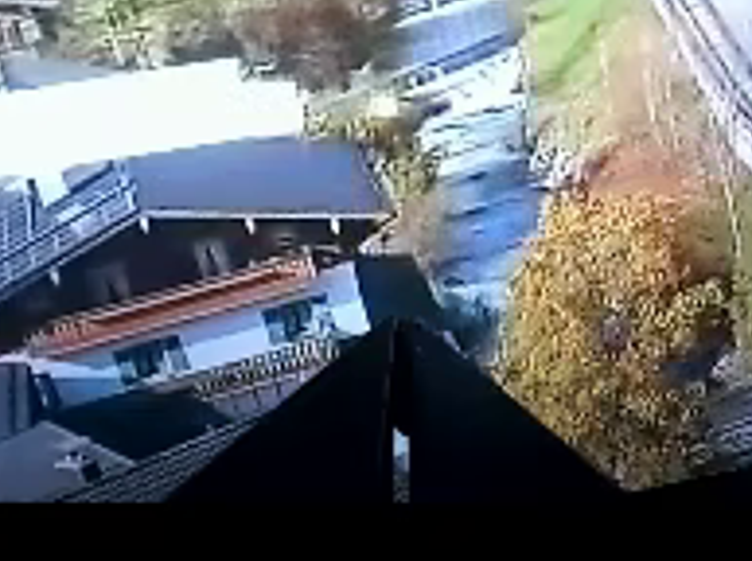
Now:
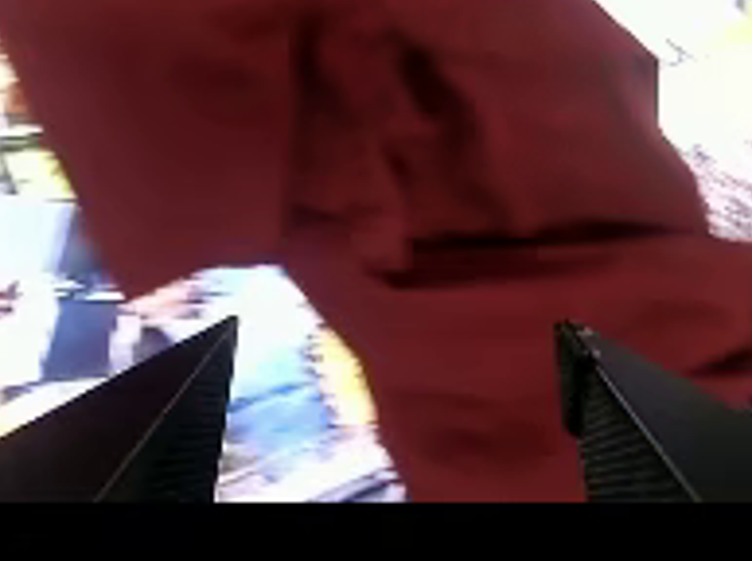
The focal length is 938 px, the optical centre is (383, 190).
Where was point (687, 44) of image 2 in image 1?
out of view
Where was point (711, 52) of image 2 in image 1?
out of view
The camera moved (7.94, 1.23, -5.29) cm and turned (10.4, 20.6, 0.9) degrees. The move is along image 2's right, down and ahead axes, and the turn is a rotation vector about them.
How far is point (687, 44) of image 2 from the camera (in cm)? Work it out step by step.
In image 1: out of view, so can't triangulate
Depth by eye ≈ 50.0 cm
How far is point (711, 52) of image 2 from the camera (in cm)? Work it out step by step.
In image 1: out of view, so can't triangulate
Depth by eye ≈ 50.7 cm
